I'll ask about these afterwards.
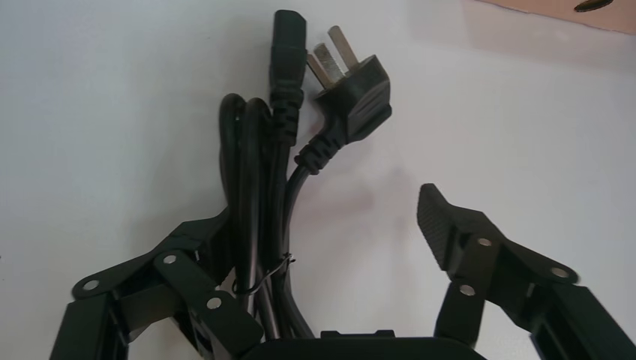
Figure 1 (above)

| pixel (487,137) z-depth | 0.22 m |
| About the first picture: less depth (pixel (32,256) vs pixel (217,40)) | Pixel (32,256) |
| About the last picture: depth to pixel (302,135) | 0.17 m |
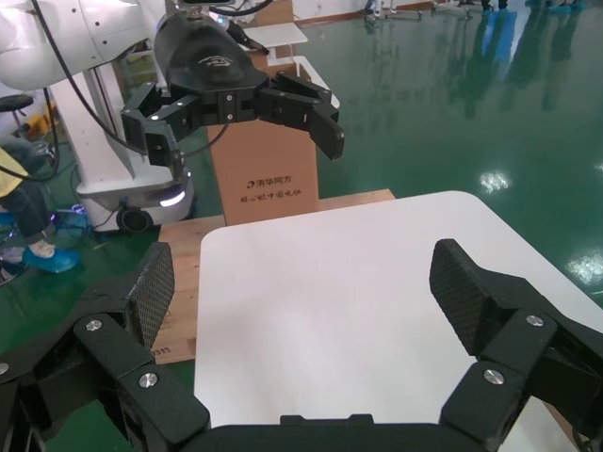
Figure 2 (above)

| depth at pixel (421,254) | 0.77 m |
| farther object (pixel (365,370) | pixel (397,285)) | Pixel (397,285) |
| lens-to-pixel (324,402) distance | 0.51 m |
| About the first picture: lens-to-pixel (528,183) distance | 0.23 m |
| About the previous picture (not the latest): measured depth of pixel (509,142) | 0.23 m |
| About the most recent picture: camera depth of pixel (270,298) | 0.67 m |
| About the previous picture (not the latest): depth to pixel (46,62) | 0.13 m |
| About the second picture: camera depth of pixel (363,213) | 0.88 m |
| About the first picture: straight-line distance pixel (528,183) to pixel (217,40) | 0.22 m |
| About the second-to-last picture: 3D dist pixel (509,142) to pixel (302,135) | 0.15 m |
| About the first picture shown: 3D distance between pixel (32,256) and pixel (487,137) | 0.25 m |
